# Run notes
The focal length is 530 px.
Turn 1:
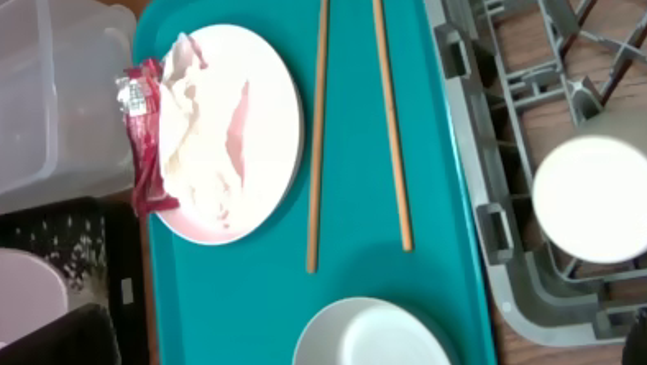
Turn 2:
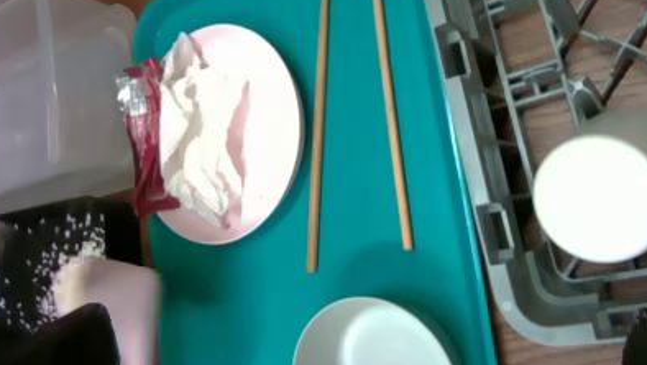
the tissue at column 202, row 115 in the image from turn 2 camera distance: 463 mm
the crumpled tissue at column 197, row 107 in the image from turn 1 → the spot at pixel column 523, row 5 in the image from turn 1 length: 274 mm
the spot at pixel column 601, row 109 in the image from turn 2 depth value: 292 mm
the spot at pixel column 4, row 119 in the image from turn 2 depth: 660 mm
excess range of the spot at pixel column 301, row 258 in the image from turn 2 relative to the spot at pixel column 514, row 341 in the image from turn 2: 90 mm
